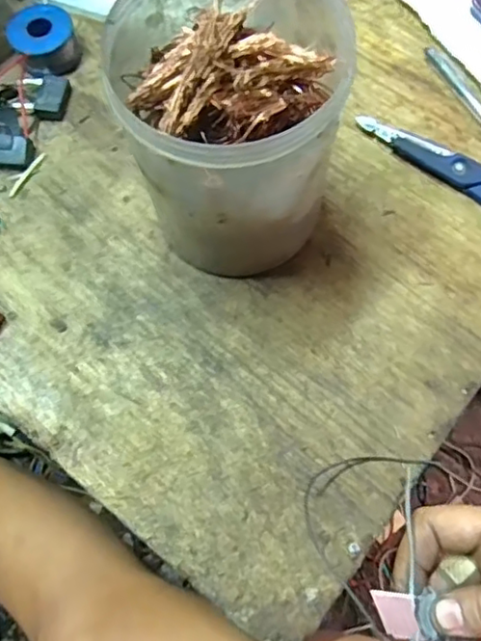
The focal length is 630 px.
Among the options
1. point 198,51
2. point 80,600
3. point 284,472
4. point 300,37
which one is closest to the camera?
point 198,51

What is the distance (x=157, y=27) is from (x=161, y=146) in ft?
0.345

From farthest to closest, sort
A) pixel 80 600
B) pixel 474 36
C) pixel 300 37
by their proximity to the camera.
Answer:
pixel 474 36 → pixel 80 600 → pixel 300 37

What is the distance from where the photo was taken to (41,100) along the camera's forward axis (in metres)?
0.510

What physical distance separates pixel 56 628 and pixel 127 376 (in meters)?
0.188

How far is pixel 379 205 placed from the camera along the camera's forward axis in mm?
484

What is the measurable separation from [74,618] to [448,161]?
0.435 metres

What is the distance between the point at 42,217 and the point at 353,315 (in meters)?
0.251

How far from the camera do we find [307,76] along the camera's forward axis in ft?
1.165

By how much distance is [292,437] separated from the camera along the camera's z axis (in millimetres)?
432

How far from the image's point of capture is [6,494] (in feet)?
1.810

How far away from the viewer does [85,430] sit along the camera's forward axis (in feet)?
1.437

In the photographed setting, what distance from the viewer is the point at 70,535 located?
0.507 meters

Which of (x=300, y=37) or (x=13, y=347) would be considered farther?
(x=13, y=347)

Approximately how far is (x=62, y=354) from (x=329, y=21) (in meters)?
0.287

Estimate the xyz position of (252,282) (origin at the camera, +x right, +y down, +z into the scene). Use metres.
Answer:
(0.009, -0.029, 0.468)

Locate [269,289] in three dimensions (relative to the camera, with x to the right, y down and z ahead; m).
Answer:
(0.022, -0.023, 0.466)

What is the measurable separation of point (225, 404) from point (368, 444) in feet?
0.334

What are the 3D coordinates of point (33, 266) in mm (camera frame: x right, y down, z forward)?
(-157, -41, 478)

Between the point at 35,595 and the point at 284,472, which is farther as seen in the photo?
the point at 35,595

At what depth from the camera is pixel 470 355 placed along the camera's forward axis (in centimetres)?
44.2

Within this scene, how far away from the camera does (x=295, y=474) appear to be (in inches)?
16.68

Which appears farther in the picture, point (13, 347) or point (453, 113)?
point (453, 113)
